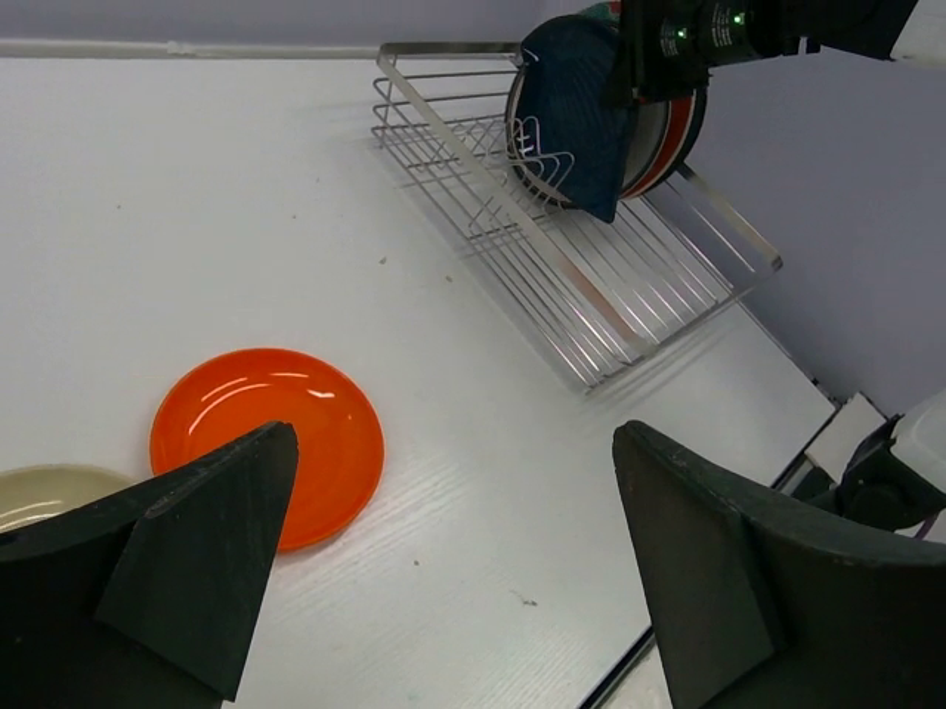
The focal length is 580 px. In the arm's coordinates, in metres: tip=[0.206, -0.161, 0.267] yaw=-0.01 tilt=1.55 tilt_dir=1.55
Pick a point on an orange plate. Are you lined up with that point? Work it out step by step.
Orange plate: pixel (241, 390)
Going straight down, the gripper lands at: (297, 638)
Error right in the picture: about -0.069 m
Error up in the picture: about 0.154 m
Picture right, in the arm's axes = (cos(yaw), sin(yaw)) = (cos(-0.01), sin(-0.01)) = (1.000, -0.010)
Picture up, in the arm's axes = (-sin(yaw), cos(yaw)) = (0.010, 1.000)
Move = error right * picture right + error up * picture up = -0.069 * (1.000, -0.010) + 0.154 * (0.010, 1.000) = (-0.067, 0.155) m
Target = tip + move = (0.206, -0.161) + (-0.067, 0.155) = (0.139, -0.006) m
Length of the move = sqrt((-0.067)^2 + 0.155^2) = 0.169 m
Lined up (within 0.02 m)? 0.169 >= 0.02, so no
